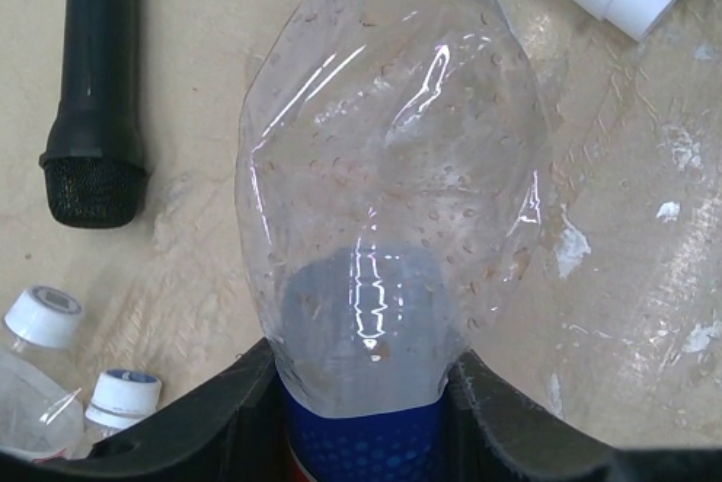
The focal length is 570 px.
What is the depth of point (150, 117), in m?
0.319
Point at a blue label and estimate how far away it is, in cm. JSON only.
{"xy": [366, 481], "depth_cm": 9.7}
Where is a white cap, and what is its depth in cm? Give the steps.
Location: (45, 316)
Opposite edges: (31, 343), (56, 290)
Size in the image = sqrt((56 - 31)^2 + (343 - 290)^2) = 59 px
Actual size: about 2.7 cm
Distance = focal length * actual size / size in the image = 570 * 2.7 / 59 = 26.1 cm
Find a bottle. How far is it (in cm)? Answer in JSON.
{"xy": [392, 178], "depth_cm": 8.6}
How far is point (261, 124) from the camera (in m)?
0.085
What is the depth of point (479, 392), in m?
0.094
